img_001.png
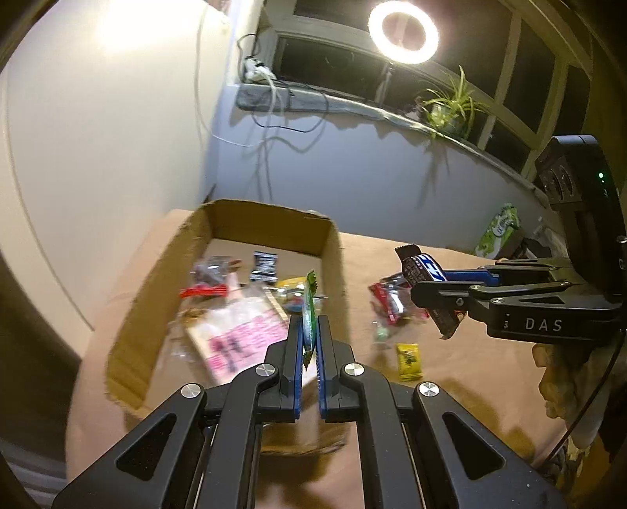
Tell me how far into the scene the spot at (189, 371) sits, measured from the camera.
17.3cm
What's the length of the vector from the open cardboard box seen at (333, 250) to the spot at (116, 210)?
28.0cm
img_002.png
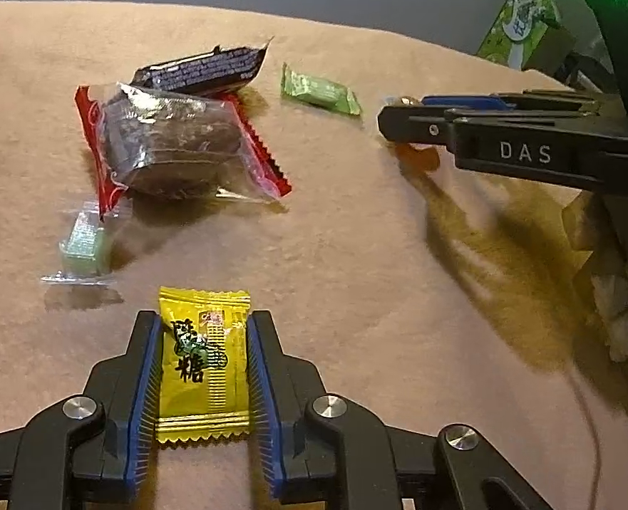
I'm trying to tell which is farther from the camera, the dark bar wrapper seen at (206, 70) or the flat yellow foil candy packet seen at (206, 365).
The dark bar wrapper
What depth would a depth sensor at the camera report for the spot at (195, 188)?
15.3cm
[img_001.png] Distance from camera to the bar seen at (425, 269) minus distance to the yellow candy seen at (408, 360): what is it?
-6.7cm
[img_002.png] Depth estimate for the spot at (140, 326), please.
10.4cm
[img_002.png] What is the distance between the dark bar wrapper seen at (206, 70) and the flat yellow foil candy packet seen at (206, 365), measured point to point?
12.1cm
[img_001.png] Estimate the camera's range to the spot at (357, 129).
65.1cm
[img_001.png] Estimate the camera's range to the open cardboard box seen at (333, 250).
27.5cm
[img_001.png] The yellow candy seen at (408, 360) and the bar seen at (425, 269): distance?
12.6cm
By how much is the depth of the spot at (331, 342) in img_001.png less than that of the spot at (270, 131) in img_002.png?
10.0cm
